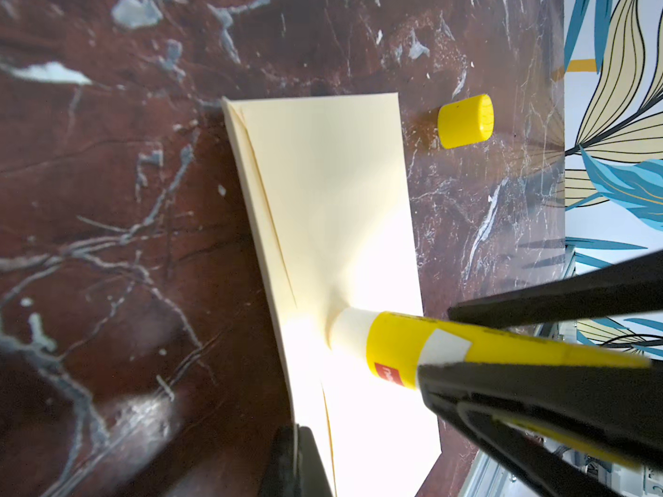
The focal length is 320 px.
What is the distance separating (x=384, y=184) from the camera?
16.6cm

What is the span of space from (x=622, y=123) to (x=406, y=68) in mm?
561

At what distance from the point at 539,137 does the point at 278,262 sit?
1.415ft

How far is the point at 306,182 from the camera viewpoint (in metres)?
0.12

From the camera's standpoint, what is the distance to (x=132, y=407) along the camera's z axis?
0.08 meters

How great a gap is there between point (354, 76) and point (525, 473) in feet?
0.49

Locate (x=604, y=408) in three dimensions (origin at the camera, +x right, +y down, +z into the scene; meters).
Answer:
(0.053, 0.029, 0.068)

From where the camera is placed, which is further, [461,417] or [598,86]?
[598,86]

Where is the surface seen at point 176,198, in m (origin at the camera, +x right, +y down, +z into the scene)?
(-0.045, -0.014, 0.088)

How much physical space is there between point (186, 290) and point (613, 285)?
0.11 meters

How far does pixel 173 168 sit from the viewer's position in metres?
0.09

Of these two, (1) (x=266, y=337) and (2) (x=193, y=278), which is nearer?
(2) (x=193, y=278)

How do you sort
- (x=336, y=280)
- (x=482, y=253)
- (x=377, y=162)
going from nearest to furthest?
(x=336, y=280)
(x=377, y=162)
(x=482, y=253)

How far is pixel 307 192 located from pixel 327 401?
0.08 metres

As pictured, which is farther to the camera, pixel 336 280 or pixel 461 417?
pixel 336 280

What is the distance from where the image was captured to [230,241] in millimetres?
102

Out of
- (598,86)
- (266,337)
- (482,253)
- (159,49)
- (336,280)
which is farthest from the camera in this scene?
(598,86)

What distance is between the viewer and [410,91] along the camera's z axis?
0.19 meters

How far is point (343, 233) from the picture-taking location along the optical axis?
142mm

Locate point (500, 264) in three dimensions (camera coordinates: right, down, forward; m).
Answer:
(0.158, 0.015, 0.324)

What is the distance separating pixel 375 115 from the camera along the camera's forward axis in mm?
160

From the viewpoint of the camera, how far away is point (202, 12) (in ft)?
0.31

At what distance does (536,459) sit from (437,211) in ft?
0.48
